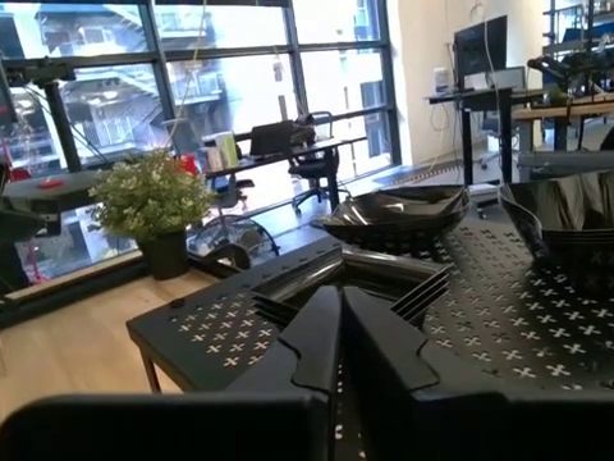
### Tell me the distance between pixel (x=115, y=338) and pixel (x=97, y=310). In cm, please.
It's about 12.3 centimeters.

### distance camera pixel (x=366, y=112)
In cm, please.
470.3 centimeters from the camera.

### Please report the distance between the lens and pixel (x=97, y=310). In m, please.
Pixel (x=97, y=310) sits about 0.639 meters away.

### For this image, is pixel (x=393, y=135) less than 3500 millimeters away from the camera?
no

